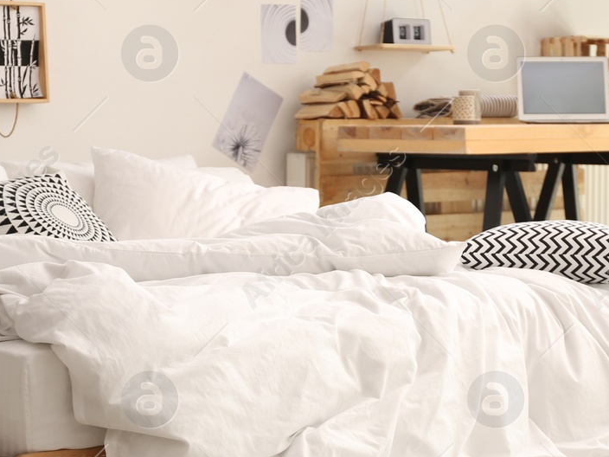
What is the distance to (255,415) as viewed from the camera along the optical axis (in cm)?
261

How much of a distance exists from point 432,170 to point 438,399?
284cm

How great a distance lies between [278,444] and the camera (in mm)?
2636

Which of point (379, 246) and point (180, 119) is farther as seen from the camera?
point (180, 119)

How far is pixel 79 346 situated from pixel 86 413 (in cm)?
12

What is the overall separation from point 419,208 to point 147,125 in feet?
3.62

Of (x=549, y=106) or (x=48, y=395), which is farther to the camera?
(x=549, y=106)

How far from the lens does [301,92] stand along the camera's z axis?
570cm

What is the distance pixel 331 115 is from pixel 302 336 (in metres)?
2.87

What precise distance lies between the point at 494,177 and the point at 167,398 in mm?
3054

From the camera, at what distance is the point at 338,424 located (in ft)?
8.94

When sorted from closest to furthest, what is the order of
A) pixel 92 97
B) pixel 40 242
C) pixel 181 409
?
pixel 181 409
pixel 40 242
pixel 92 97

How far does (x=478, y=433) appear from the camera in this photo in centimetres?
297

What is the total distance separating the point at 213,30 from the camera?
5.43 metres

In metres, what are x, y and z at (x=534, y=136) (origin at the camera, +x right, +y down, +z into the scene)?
(0.83, -0.33, 5.20)

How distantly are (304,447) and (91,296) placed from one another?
1.56 feet

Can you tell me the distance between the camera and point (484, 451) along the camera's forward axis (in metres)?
2.97

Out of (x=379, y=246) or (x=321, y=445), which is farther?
(x=379, y=246)

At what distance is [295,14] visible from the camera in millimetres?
5660

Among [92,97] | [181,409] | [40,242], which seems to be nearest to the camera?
[181,409]

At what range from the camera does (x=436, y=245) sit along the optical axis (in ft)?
10.7

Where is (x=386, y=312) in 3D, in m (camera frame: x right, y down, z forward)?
(0.17, 0.17, 2.93)

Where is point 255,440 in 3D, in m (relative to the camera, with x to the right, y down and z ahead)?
(-0.09, 0.38, 2.60)
